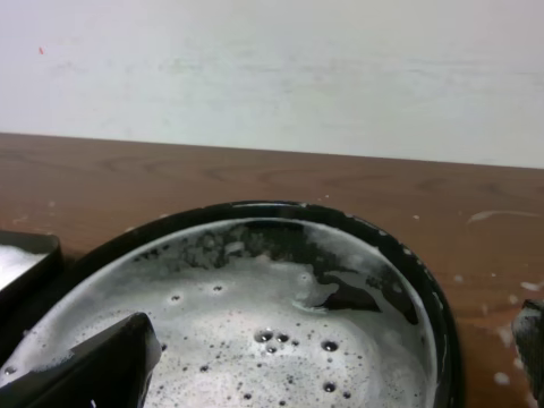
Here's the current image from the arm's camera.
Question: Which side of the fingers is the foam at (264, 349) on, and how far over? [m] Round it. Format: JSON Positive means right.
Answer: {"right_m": -0.05}

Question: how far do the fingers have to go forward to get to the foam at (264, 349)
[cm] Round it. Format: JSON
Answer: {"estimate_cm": 14}

